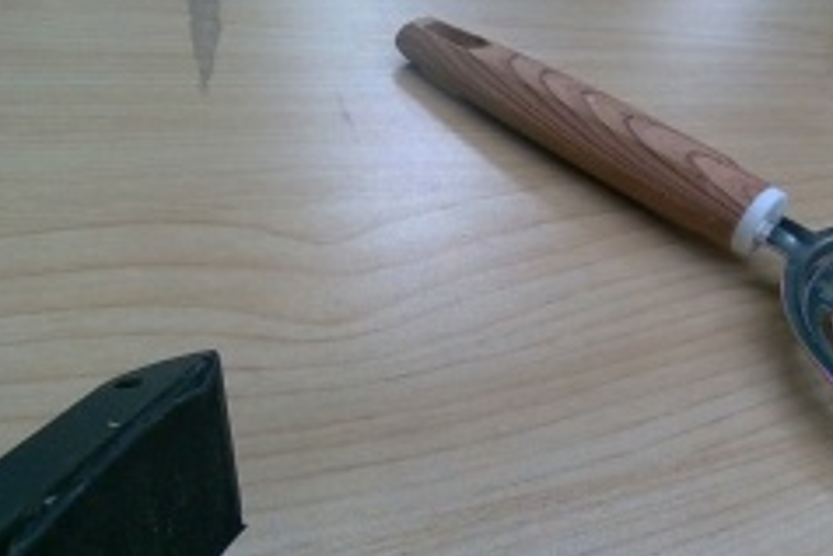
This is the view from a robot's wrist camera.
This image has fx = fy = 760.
If the handle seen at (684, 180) is the target, which direction of camera turn would worsen the aim, left or right?

Left.

To make the centring error on the handle worse, should the camera be rotated right or left?

Left.

